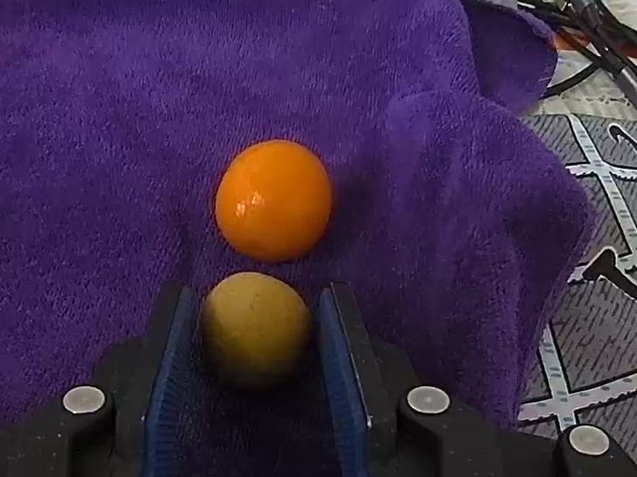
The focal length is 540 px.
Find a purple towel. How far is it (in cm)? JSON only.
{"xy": [13, 136], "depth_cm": 18.1}
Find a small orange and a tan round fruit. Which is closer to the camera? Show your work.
Small orange: at (276, 191), depth ≈ 13.4 cm
Tan round fruit: at (256, 329), depth ≈ 11.2 cm
Compare the depths: 11.2 < 13.4
Closer: tan round fruit
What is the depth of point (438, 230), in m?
0.136
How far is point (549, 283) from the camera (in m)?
0.119
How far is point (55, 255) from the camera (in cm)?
14.9
